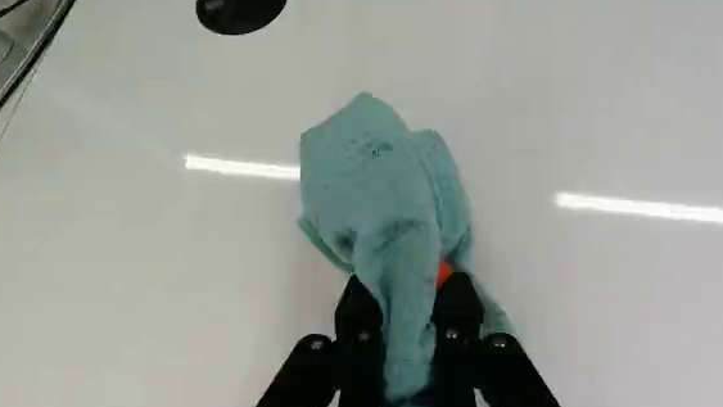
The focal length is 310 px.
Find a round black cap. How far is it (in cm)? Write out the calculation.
Position in the image: (242, 0)
Opposite edges: (197, 1), (287, 1)
Size in pixels = 287 − 197 = 90 px
Actual size ≈ 8.7 cm
Depth = focal length × actual size / size in pixels = 310 × 8.7 / 90 = 30.0 cm
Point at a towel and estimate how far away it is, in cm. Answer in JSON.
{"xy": [374, 181], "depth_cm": 14.1}
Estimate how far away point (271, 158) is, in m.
0.232
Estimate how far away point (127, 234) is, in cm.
21.5
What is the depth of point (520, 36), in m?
0.260
